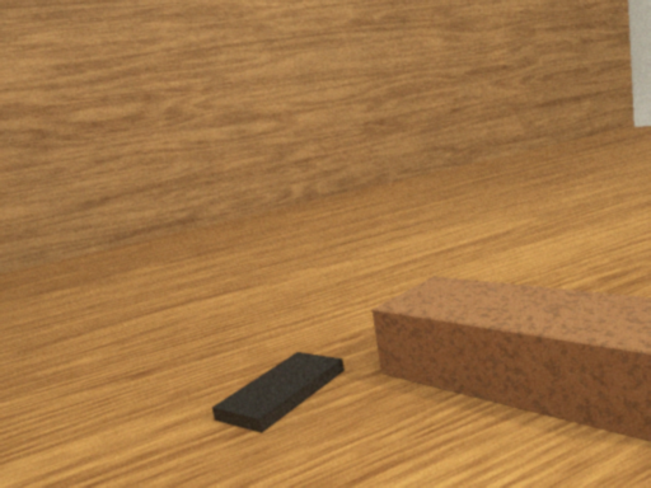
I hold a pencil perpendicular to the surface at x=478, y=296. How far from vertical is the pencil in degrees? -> 0
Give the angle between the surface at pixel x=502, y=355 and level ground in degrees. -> 90
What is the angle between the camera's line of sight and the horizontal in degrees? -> 13
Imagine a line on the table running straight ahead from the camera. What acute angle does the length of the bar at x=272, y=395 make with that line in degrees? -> 39
